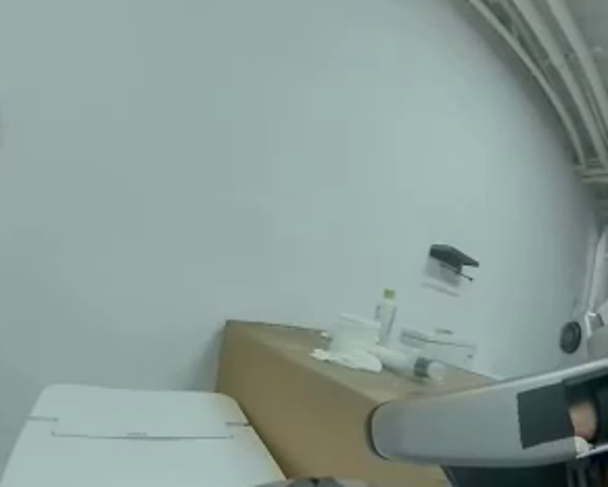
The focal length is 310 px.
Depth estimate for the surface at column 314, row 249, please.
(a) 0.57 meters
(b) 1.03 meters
b
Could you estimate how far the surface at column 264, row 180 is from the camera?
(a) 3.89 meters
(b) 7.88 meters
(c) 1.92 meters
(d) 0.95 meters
d
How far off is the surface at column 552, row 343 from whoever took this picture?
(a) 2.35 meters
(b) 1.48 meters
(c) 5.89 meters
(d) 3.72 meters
a
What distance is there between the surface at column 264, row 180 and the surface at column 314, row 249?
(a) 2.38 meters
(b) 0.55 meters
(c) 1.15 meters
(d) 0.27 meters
d
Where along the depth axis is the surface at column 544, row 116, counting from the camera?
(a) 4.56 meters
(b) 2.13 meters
b
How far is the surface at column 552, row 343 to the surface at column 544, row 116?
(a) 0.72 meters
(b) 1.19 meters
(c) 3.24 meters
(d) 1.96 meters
d
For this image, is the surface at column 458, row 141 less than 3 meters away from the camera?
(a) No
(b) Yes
b
